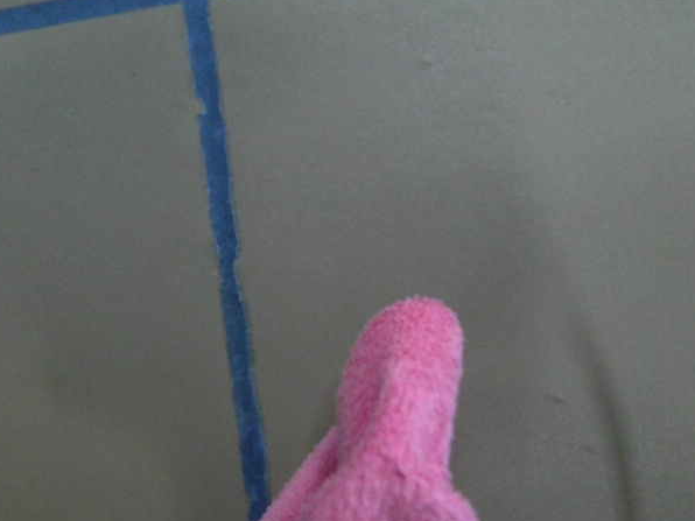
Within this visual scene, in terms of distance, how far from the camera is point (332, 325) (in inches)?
7.55

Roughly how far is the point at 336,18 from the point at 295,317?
10.9cm

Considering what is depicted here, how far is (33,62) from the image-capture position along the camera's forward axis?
0.650 ft

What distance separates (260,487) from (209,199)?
105 millimetres

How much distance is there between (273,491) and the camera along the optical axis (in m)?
0.192

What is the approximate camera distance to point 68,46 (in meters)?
0.198

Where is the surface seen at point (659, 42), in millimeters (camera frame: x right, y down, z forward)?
(108, -76, 187)

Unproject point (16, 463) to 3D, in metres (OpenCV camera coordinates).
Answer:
(-0.122, 0.075, 0.197)

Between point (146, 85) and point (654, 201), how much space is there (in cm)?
18.5

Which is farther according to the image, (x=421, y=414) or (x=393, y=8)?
(x=393, y=8)

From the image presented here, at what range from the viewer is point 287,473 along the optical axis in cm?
19.2

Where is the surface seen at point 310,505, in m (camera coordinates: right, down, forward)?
(-0.007, 0.048, 0.106)

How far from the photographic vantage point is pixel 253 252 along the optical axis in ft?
0.634

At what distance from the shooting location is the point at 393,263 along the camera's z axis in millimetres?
191

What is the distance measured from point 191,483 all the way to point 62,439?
0.051 metres

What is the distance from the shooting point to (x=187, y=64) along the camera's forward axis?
19.5 cm

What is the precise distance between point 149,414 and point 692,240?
7.86 inches

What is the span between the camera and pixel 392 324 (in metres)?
0.136

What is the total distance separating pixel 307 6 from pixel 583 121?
0.106 metres
